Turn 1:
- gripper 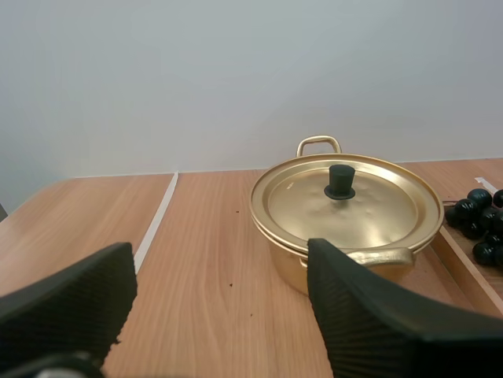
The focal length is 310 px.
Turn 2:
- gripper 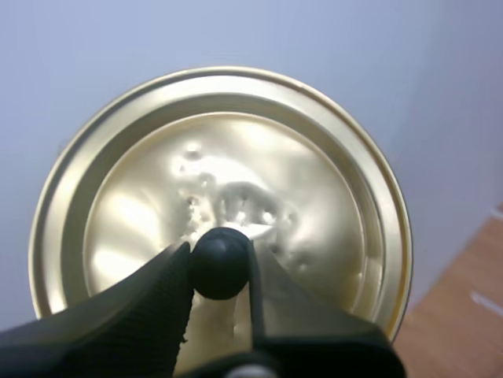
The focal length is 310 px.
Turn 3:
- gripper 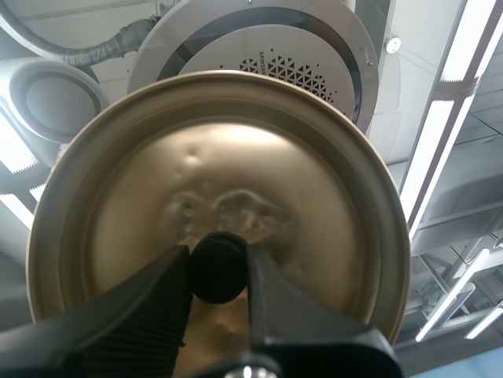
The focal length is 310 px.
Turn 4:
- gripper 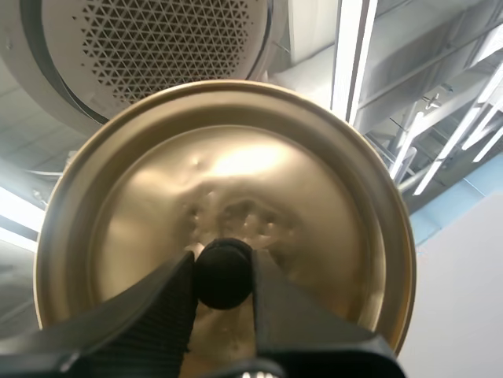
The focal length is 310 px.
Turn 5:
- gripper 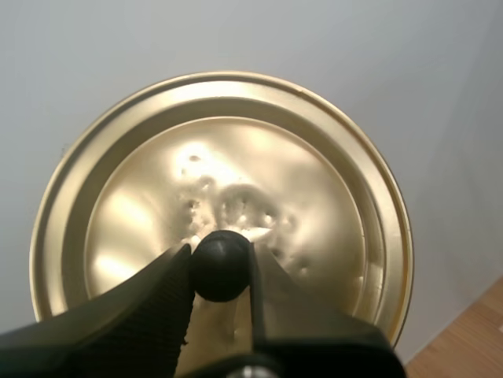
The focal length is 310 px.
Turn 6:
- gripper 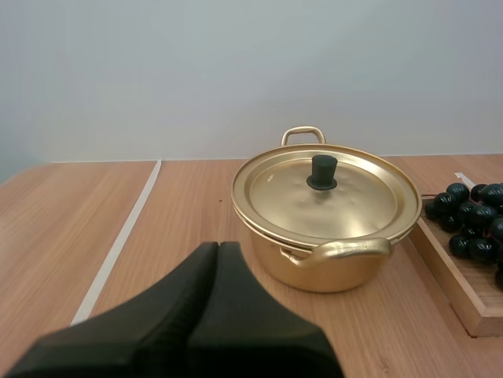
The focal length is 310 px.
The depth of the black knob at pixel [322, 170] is 0.27 metres.
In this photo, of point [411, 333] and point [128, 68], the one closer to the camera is point [411, 333].
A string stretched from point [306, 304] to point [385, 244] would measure 0.10 metres.
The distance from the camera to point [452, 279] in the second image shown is 0.55 metres.
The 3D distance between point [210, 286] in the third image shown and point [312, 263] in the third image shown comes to 0.05 metres.
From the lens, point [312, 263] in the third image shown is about 0.15 metres away.
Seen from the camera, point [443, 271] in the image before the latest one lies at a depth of 0.52 metres.
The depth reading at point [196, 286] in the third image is 0.13 metres.
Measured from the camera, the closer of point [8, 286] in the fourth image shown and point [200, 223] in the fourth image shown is point [200, 223] in the fourth image shown.
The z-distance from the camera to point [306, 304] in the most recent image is 0.27 metres.
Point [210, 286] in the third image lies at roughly 0.13 metres from the camera.
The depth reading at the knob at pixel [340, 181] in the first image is 0.27 metres.
